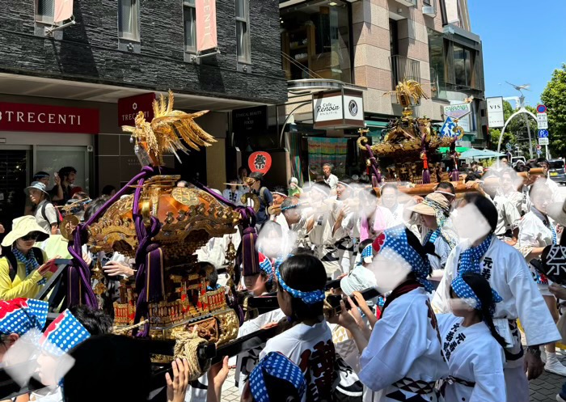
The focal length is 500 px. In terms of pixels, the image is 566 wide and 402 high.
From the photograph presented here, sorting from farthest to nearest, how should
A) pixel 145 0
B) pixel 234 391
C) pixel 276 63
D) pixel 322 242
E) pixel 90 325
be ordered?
pixel 276 63 → pixel 145 0 → pixel 322 242 → pixel 234 391 → pixel 90 325

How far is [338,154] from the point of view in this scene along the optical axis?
61.0 feet

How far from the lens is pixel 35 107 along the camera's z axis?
11.0m

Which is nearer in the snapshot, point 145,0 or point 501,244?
point 501,244

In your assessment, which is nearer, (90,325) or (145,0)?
(90,325)

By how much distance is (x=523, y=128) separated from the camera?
54.8m

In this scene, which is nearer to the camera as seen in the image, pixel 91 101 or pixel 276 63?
pixel 91 101

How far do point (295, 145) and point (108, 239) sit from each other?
14.4 m

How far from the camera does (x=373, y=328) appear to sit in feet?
8.15

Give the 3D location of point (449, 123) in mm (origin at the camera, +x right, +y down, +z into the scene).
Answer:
(4488, -2097, 13633)

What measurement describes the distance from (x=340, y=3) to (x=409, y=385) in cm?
1892

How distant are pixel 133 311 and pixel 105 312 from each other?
300mm

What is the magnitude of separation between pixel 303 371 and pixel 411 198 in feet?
17.4

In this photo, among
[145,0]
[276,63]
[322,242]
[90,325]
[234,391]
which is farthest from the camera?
[276,63]

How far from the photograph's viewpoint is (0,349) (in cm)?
245

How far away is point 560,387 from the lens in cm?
448

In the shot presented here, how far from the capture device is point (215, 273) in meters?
3.39

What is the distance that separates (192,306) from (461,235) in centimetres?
186

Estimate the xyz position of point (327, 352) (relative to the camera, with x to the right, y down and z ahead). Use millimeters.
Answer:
(215, 738, 2465)

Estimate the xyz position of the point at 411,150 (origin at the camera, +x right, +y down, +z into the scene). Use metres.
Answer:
(2.44, -0.96, 9.55)

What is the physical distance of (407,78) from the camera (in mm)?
20984

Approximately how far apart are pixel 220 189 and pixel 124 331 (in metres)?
12.5

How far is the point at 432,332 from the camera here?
2465 mm
